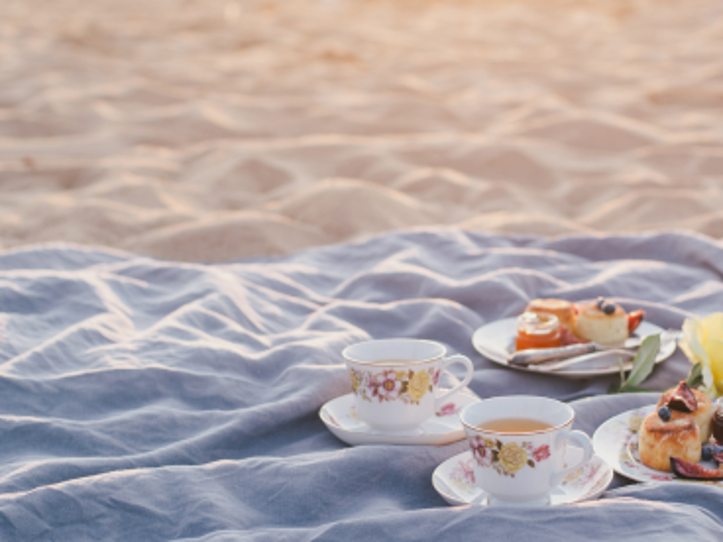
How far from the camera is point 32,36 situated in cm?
854

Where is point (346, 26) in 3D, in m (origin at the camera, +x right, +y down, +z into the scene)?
(-0.13, -2.29, 9.16)

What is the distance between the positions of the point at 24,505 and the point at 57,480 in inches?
6.7

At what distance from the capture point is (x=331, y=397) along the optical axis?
2.43 m

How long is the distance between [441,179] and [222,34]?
4698 mm

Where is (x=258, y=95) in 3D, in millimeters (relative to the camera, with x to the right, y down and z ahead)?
(-679, -1166, 6528)

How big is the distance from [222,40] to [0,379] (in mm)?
6415

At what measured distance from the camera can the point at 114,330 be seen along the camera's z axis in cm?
286

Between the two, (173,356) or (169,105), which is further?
(169,105)

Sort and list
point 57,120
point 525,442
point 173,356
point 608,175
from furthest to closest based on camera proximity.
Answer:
1. point 57,120
2. point 608,175
3. point 173,356
4. point 525,442

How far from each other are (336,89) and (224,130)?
4.10 ft

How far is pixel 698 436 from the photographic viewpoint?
6.46 ft

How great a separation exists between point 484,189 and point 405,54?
345 centimetres

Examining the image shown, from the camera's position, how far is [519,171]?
4.86 metres

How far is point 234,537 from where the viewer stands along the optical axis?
1.84 meters

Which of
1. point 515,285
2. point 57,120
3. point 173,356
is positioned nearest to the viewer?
point 173,356

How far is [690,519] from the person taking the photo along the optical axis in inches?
68.8

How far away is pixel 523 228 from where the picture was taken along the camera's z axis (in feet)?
13.1

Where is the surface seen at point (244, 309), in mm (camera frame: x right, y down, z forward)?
(-356, 117, 3024)

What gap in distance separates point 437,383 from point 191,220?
2123 mm

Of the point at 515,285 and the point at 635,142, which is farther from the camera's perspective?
the point at 635,142

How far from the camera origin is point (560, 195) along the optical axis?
14.8 ft

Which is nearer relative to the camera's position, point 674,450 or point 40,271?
point 674,450
